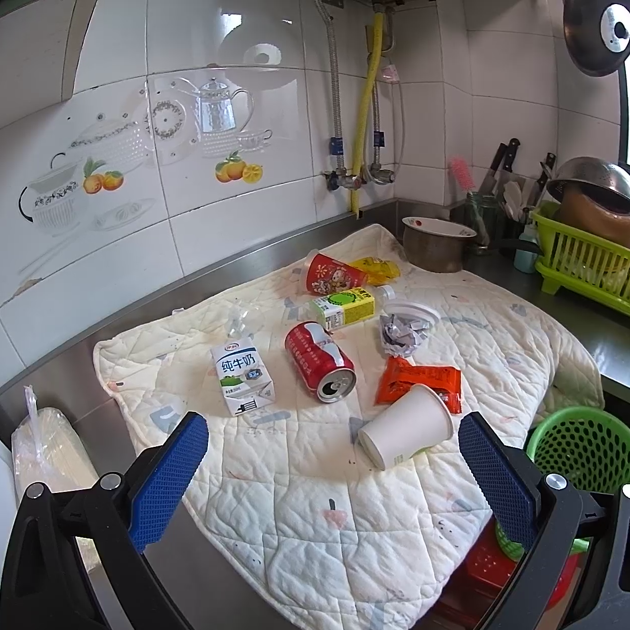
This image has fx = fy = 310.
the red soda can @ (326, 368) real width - 5.9 cm
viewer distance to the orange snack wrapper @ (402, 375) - 38.7 cm
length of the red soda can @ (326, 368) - 11.7 cm
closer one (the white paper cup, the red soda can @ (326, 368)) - the white paper cup
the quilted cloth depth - 24.1 cm
